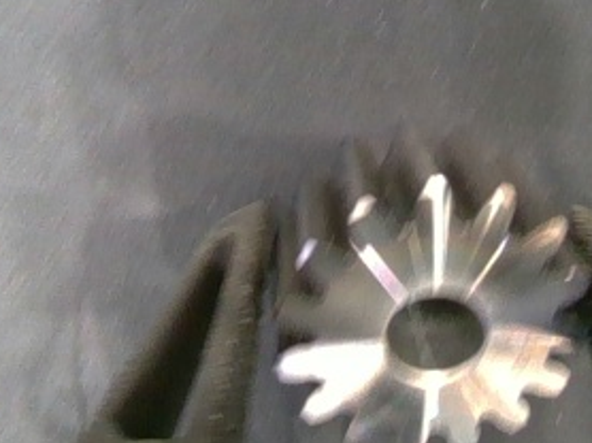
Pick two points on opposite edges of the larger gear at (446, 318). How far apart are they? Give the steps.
Real size ≈ 3.8 cm
Opposite edges: (314, 296), (566, 338)
Size in pixels = √((566 - 314)² + (338 - 296)²) = 255 px
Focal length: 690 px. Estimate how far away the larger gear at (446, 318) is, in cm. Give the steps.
Depth = focal length × real size / size in pixels = 690 × 3.8 / 255 = 10.3 cm
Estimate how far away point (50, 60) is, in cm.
11.2
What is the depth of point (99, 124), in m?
0.117
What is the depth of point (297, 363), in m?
0.100
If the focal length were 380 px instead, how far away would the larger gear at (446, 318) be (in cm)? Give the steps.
Depth = focal length × real size / size in pixels = 380 × 3.8 / 255 = 5.7 cm
